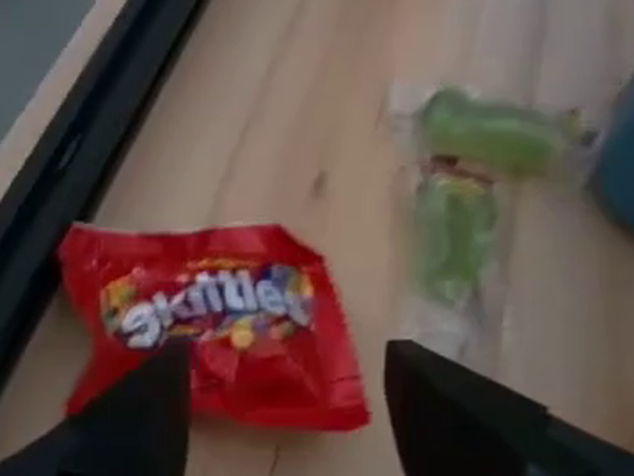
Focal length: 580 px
Q: Is the gap between the camera and the point at [510, 222] smaller than 0.4 m? (yes/no)
A: yes
Q: Would you say the point at [155, 322] is behind the point at [588, 269], depth-wise, from the camera's view? (yes/no)
A: no
Q: Does the point at [306, 464] lie beyond 0.069 m of the camera? (yes/no)
A: yes
